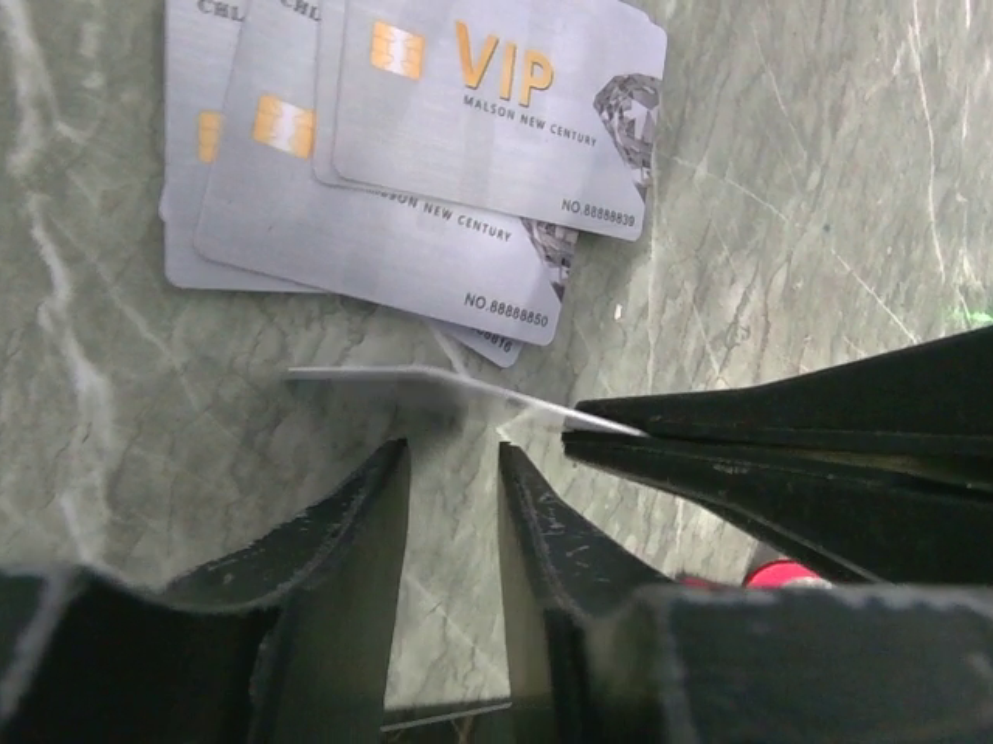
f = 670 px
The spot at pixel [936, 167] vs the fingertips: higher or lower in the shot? The spot at pixel [936, 167] is higher in the shot.
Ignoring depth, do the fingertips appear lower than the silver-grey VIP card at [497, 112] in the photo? Yes.
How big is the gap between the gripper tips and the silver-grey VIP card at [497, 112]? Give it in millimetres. Estimated at 76 millimetres.
